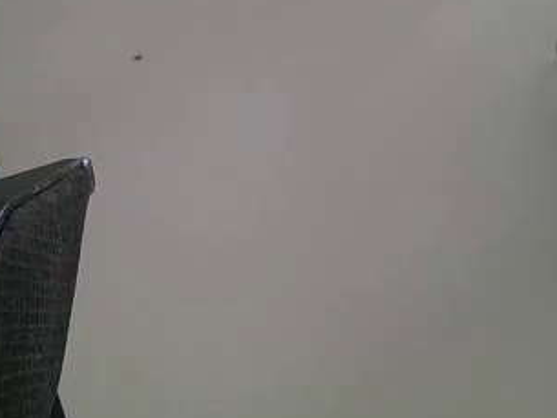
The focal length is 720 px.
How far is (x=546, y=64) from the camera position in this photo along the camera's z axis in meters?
0.279

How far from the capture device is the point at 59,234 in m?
0.088

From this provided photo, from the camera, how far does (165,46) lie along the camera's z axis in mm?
297

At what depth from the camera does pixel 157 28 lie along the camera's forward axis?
30.1 centimetres

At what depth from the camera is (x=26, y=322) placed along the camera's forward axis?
77 mm

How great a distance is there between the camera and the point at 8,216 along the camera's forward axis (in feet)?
0.247

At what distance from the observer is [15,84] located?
0.297 meters
